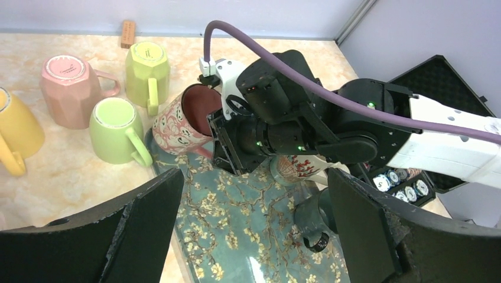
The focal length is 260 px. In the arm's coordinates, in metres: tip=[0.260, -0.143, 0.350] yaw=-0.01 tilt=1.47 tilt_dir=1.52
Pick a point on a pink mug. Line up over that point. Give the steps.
Pink mug: pixel (70, 85)
Spot straight below the gripper: (181, 260)
Gap right in the image ≈ -0.208 m
Gap up in the image ≈ 0.207 m
Image right, in the arm's axes = (cos(yaw), sin(yaw)) = (cos(-0.01), sin(-0.01)) = (1.000, -0.010)
Image up, in the arm's axes = (-sin(yaw), cos(yaw)) = (0.010, 1.000)
Move = gap right · image right + gap up · image up = -0.208 · (1.000, -0.010) + 0.207 · (0.010, 1.000) = (-0.206, 0.209) m
Target = tip + move = (0.260, -0.143) + (-0.206, 0.209) = (0.054, 0.066) m
Distance to move = √((-0.206)² + 0.209²) = 0.293 m
Lined up already (within 0.02 m)? 0.293 ≥ 0.02, so no
